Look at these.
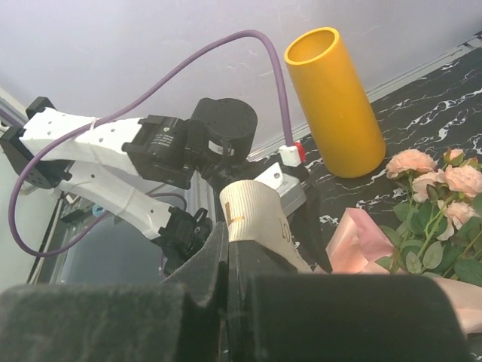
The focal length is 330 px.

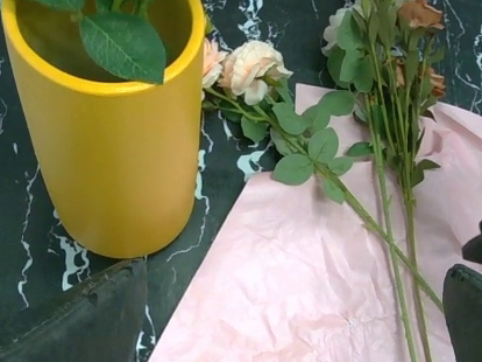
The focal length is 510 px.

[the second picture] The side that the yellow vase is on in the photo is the left.
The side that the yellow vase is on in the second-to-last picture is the right.
